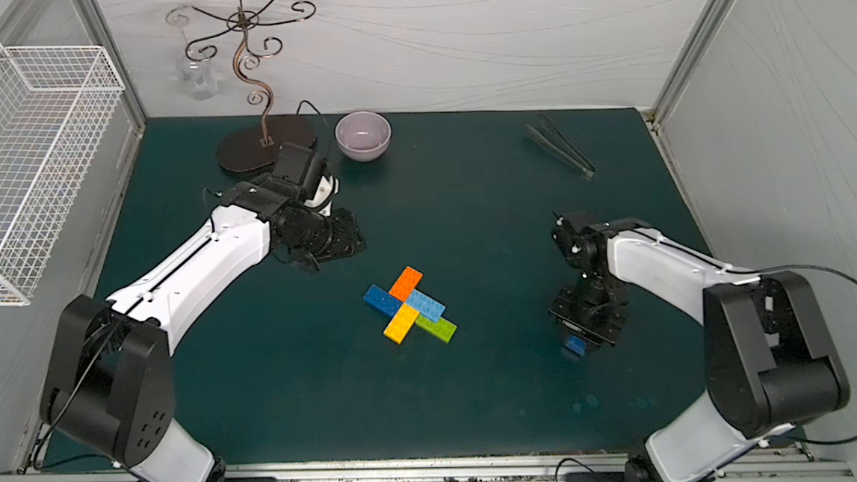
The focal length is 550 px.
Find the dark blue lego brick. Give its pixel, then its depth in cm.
(375, 295), 94.1 cm
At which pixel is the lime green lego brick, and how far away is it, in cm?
(444, 330), 91.3 cm
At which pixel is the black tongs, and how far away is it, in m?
(573, 157), 1.154 m
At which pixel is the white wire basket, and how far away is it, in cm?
(30, 128), 77.7 cm
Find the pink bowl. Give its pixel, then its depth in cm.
(362, 137), 115.4 cm
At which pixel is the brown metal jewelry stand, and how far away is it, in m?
(247, 152), 1.143 m
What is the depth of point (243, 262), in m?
0.582
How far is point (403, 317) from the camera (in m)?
0.917
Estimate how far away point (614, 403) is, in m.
0.845
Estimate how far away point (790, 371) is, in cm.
47.5
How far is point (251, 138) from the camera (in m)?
1.165
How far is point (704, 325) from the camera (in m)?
0.508
